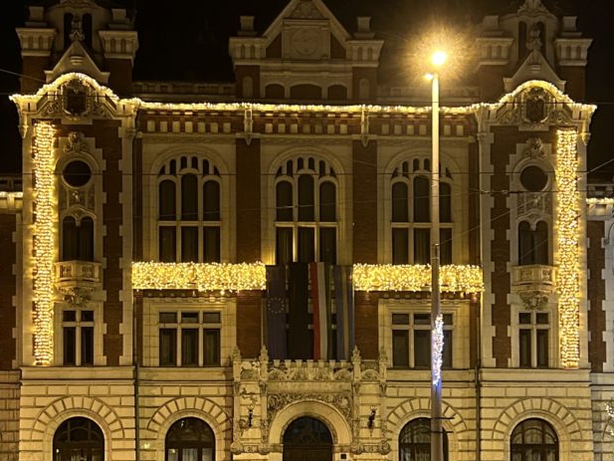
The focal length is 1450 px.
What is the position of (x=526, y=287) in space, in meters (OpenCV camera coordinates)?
(8.18, 2.11, 54.08)

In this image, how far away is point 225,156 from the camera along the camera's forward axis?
2124 inches

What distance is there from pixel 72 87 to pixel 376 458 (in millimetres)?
17527

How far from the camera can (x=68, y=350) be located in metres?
53.0

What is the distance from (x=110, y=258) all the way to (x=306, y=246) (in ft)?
23.7

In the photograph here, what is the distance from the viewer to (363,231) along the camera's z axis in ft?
178

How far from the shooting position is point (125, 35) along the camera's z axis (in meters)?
53.7

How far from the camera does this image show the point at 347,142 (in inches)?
2135

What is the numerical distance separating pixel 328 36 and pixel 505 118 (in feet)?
23.9

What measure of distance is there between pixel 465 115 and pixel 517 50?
11.1ft

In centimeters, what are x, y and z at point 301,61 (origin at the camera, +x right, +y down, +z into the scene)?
(-22, -628, 5412)

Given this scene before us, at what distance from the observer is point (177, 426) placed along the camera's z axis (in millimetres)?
53358

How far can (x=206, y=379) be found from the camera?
5331 cm

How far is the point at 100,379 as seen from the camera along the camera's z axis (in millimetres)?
52473

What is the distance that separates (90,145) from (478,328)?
52.1ft

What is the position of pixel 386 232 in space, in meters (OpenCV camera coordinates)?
(2.97, 0.08, 54.31)

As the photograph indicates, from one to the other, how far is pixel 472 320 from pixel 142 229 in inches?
503

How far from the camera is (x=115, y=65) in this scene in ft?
177
